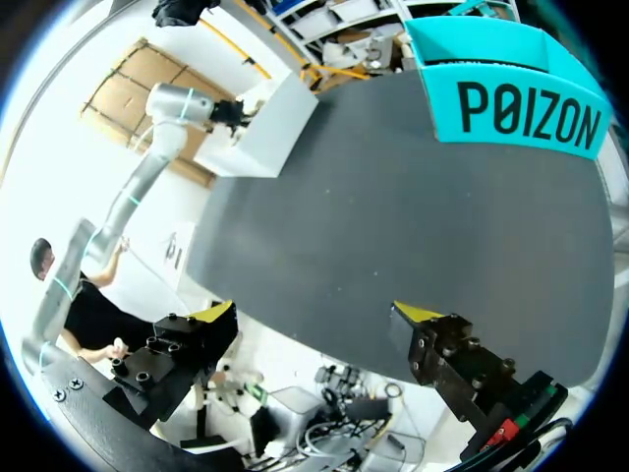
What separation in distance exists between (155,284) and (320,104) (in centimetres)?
165.0

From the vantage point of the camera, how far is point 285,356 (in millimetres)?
1150

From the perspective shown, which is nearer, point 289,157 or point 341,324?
point 341,324

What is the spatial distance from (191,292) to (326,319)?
3.810 feet

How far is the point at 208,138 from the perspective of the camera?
2.179 ft

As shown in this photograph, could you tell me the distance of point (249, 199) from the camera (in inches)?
22.15

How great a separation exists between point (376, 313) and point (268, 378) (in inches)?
52.19

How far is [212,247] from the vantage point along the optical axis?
0.602 metres

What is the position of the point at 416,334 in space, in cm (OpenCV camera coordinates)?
(4.4, 4.4, 7.5)

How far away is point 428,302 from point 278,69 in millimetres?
2409

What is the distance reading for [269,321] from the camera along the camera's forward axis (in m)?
0.377

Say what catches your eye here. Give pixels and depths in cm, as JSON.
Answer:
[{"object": "white shoebox", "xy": [270, 123], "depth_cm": 45.8}]

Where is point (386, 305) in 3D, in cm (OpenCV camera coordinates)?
(10.1, 10.1, 27.0)

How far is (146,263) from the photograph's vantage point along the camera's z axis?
1.178 meters

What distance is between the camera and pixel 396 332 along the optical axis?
0.096m

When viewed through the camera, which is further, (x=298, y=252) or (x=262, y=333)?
(x=262, y=333)

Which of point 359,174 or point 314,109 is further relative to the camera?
point 314,109

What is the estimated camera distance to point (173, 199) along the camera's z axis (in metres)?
1.281
